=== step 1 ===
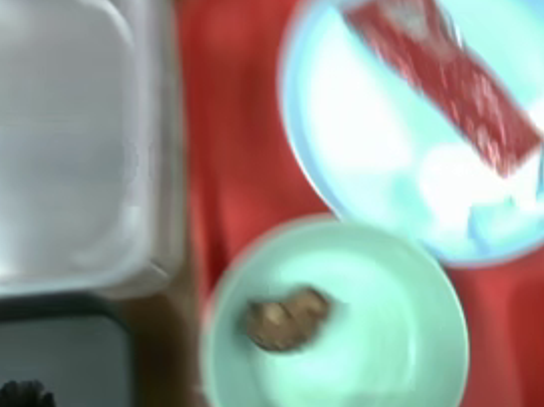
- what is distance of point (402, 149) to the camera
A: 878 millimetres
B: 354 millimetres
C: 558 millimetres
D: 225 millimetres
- B
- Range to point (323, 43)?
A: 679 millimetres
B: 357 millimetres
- B
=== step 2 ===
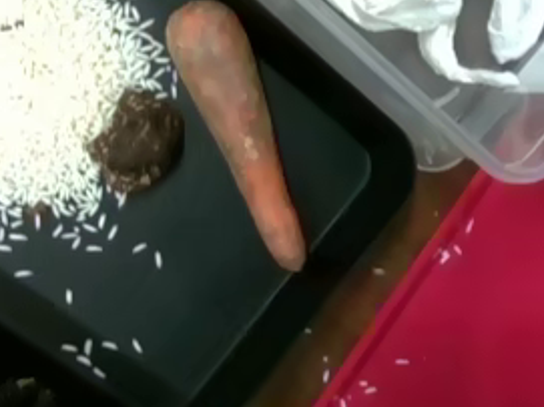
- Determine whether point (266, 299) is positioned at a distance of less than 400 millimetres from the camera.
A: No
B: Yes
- B
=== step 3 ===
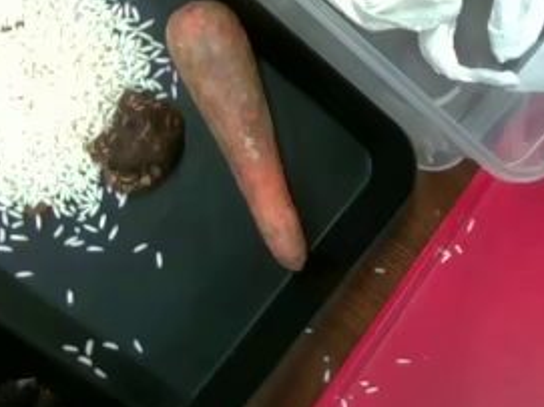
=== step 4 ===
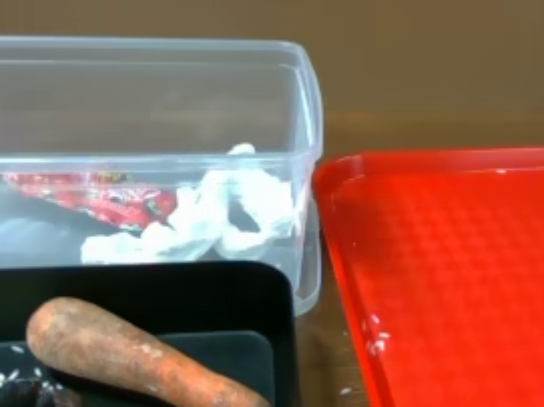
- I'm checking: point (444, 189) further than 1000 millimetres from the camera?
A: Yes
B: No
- B
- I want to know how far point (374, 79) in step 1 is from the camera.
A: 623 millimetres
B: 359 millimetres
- B
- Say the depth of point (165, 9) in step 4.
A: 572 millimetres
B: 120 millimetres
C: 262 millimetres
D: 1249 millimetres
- A
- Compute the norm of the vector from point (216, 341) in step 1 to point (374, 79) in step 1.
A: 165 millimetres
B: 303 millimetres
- A
